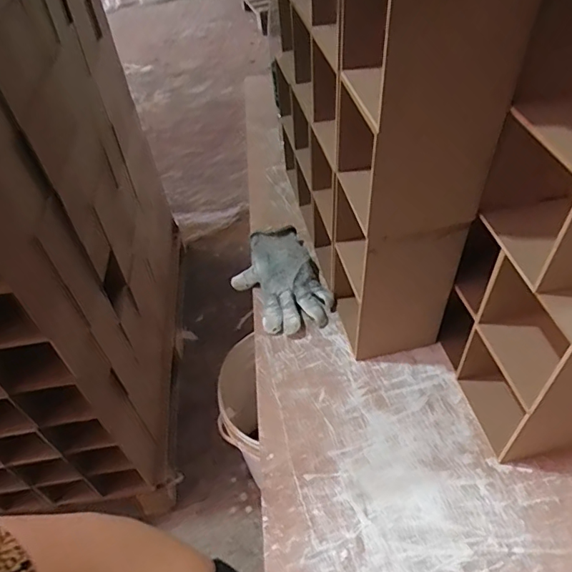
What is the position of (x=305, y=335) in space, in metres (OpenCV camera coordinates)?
(0.027, 0.067, 0.668)

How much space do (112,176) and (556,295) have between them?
99.0cm

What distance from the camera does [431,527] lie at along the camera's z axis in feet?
1.626

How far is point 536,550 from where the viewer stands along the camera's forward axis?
1.558 ft

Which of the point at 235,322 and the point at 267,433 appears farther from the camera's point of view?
the point at 235,322

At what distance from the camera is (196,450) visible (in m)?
1.300

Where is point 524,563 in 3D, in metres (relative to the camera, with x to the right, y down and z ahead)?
(0.226, 0.263, 0.467)

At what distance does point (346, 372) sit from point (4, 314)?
478 millimetres

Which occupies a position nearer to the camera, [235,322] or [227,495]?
[227,495]

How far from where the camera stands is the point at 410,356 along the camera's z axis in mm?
637

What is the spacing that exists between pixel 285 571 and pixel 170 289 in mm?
1230

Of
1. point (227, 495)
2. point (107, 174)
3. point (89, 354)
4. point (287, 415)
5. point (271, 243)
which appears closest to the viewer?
point (287, 415)

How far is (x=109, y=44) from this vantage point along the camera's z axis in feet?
3.964

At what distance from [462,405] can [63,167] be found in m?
0.738

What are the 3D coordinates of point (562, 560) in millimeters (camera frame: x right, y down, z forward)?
(262, 260, 468)

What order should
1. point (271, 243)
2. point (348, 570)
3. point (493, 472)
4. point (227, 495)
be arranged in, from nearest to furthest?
point (348, 570) < point (493, 472) < point (271, 243) < point (227, 495)

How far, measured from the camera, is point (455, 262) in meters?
0.529

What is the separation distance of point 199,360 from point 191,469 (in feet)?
1.149

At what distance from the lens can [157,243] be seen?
151.5 cm

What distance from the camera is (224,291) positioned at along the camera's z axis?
178.3 cm

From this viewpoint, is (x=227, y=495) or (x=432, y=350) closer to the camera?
(x=432, y=350)

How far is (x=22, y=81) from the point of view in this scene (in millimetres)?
719

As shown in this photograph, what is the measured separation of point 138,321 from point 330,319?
618mm
